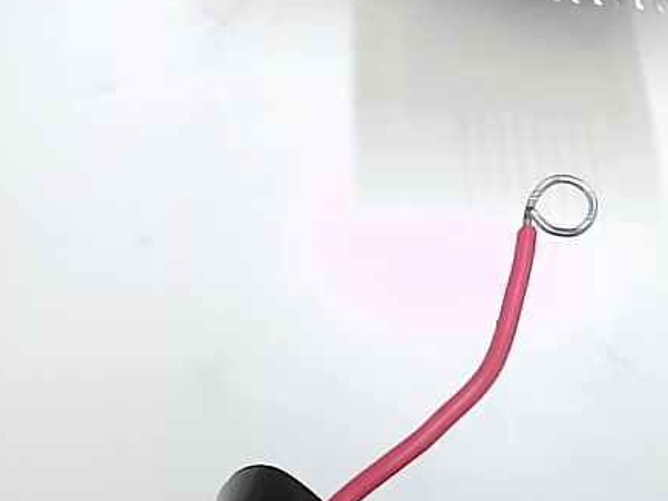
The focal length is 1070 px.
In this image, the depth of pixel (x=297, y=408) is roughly 26.1 centimetres.
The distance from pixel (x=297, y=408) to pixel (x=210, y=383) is 2.3 centimetres.
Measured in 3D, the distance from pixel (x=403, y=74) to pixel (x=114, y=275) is 10.2 centimetres.
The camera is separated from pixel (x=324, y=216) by 28.4 centimetres.
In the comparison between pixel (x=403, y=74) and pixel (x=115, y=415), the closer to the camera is pixel (x=115, y=415).
